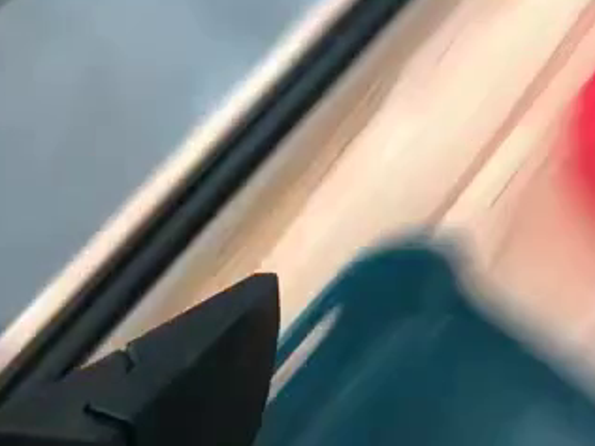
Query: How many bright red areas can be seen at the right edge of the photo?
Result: There is one bright red area.
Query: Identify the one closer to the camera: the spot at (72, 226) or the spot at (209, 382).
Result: spot at (209, 382)
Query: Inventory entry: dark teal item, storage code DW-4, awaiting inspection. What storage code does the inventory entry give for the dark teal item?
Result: The storage code is DW-4.
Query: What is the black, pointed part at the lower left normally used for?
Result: Gripping objects
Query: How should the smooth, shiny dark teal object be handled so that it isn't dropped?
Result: Hold it gently but firmly so its smooth surface doesn't slip.
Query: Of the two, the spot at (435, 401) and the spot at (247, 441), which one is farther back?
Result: spot at (435, 401)
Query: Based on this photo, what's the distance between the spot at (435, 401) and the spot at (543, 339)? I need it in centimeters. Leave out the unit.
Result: 6.0
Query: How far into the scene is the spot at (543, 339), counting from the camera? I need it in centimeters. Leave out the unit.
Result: 28.4
